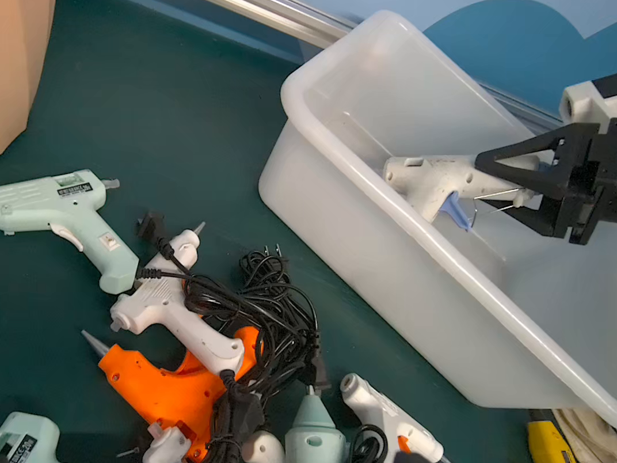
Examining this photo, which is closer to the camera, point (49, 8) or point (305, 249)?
point (49, 8)

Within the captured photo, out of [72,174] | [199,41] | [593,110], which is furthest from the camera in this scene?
[199,41]

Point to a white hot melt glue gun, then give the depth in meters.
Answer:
(431, 179), 0.448 meters

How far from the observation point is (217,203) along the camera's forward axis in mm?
379

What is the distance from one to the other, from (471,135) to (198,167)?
0.358 metres

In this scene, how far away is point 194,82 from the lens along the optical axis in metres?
0.440

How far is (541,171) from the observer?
1.322 ft

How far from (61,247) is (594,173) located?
437mm

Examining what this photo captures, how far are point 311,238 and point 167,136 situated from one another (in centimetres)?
17.8

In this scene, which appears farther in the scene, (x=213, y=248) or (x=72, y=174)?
(x=213, y=248)

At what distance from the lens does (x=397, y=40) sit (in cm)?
52.1

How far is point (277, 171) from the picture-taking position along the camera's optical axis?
380mm

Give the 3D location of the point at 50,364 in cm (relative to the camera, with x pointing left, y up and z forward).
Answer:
(17.8, -8.7, 23.2)

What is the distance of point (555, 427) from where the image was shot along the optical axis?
0.519 meters

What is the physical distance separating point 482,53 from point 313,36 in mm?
303

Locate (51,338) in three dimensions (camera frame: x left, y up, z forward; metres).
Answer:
(0.182, -0.072, 0.239)

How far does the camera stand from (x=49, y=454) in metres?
0.190

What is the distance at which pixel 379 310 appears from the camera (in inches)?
16.97
